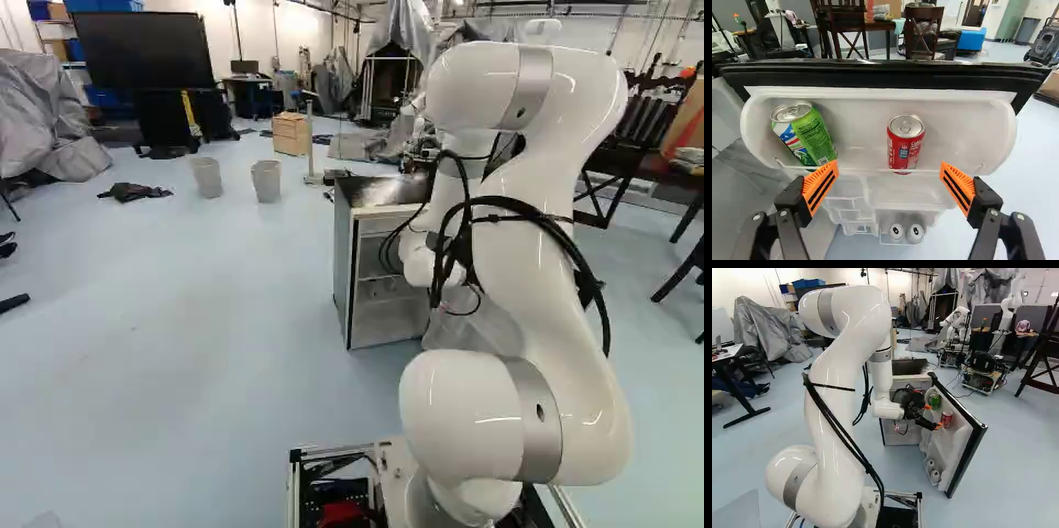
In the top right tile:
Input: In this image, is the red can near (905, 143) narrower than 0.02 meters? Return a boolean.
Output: false
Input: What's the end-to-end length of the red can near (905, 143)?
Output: 0.090 meters
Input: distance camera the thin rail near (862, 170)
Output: 0.225 meters
